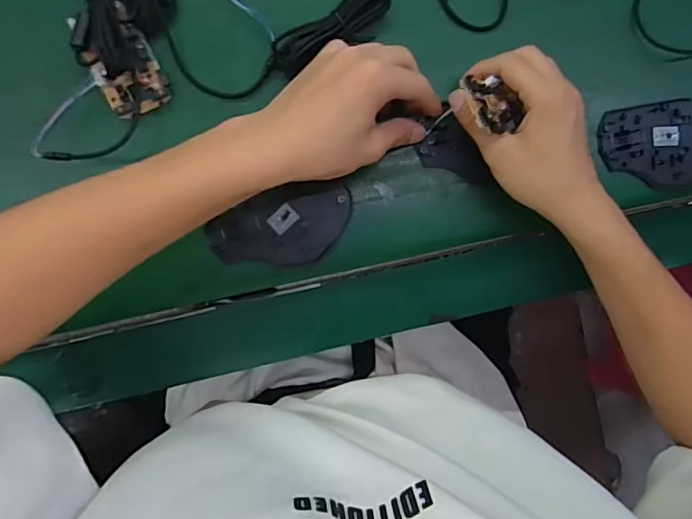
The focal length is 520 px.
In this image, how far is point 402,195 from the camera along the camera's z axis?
0.414 m

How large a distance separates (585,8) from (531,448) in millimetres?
356

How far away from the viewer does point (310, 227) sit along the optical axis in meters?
0.418

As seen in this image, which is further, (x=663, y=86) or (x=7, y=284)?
(x=663, y=86)

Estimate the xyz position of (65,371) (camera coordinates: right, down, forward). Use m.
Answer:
(-0.207, 0.082, 0.424)

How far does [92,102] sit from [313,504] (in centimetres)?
32.0

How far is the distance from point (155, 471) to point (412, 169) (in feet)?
0.891

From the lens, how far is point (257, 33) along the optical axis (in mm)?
403

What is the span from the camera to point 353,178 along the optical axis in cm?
41.4

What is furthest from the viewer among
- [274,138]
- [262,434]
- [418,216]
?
[418,216]

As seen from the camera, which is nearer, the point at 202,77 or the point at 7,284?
the point at 7,284

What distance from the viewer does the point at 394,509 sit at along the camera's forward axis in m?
0.295

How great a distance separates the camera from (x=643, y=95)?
40.9 cm

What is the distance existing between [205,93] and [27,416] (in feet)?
0.806

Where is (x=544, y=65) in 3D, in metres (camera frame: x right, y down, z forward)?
(0.142, -0.140, 0.349)

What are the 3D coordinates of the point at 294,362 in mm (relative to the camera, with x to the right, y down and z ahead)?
(-48, 101, 530)

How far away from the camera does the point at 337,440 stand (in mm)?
358

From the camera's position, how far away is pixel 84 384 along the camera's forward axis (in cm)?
42.6

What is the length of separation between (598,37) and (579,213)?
0.182 m

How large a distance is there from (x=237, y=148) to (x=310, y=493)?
0.205 meters

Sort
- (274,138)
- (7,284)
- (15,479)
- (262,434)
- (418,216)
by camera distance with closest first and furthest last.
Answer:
(15,479), (7,284), (274,138), (262,434), (418,216)

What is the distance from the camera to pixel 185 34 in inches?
16.00

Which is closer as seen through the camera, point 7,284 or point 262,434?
point 7,284
